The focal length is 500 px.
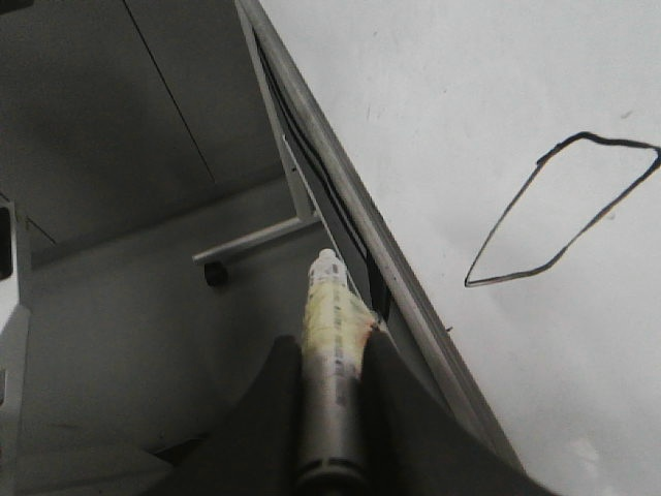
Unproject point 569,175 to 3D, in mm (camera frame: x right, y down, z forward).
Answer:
(93, -24, 201)

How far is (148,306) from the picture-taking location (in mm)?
1309

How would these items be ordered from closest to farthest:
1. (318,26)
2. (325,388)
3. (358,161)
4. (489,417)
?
(325,388) < (489,417) < (358,161) < (318,26)

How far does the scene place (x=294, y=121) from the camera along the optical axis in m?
0.399

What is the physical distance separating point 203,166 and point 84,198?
0.298 meters

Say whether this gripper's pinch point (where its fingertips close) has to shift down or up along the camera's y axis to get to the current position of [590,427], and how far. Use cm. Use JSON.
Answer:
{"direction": "down", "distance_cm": 4.2}

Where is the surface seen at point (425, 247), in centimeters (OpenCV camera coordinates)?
(4.9, 0.6, 27.2)

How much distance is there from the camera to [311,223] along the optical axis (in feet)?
4.336

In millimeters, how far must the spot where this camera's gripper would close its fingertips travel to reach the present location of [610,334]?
126

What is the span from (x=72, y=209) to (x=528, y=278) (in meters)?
1.288

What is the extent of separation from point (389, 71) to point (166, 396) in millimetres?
1085

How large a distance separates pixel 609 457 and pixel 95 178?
4.104ft

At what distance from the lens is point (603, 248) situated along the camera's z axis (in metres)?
0.191

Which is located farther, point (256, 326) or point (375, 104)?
point (256, 326)

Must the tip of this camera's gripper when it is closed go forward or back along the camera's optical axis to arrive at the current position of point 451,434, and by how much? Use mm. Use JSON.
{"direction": "back", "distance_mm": 43}

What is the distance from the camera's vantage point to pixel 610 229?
189 millimetres

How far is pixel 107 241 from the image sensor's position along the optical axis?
54.87 inches

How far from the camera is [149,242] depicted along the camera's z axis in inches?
55.55

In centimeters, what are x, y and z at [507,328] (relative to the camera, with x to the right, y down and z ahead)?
(7.8, 4.1, 22.9)

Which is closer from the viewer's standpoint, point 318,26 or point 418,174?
point 418,174

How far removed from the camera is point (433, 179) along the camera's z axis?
0.264m

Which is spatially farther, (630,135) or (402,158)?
(402,158)

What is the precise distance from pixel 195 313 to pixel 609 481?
1188 millimetres

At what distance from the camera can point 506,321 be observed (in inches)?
9.02

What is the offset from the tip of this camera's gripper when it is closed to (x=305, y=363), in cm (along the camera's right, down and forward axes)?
(-0.8, -0.2, 0.3)

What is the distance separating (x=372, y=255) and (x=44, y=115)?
38.69 inches

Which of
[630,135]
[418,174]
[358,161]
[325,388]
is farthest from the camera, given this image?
[358,161]
